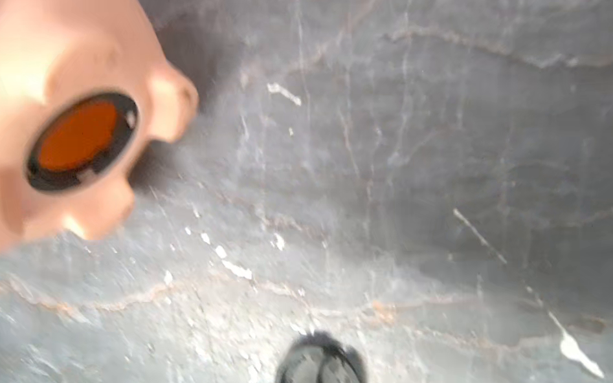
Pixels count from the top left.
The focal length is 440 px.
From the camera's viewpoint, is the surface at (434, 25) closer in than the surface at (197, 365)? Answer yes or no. Yes
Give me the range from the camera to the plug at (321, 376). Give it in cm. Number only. 18.3
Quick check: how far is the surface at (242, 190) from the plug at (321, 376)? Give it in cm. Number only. 7.9
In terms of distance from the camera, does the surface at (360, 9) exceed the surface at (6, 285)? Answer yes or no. No
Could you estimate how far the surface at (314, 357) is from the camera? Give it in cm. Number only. 18.4
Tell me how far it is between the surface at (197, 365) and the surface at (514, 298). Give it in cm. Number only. 13.2
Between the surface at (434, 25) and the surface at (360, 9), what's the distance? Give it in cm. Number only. 2.8
